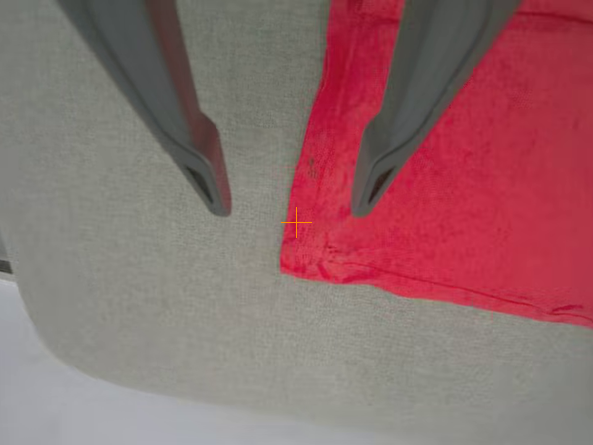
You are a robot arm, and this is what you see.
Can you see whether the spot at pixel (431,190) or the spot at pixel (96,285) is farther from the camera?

the spot at pixel (96,285)

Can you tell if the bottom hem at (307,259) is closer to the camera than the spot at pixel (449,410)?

yes

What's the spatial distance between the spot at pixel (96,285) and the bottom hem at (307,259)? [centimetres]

19.4 cm

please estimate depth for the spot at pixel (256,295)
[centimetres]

24.6 cm

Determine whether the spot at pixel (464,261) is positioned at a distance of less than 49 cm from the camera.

yes

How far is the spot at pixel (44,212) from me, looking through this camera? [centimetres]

24.0 cm

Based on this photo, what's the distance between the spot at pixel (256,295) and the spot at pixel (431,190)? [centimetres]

15.3 cm

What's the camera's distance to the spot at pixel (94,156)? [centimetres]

21.3 cm

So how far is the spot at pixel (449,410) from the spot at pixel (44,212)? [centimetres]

41.1 cm

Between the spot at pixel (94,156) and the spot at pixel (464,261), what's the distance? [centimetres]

27.1 cm

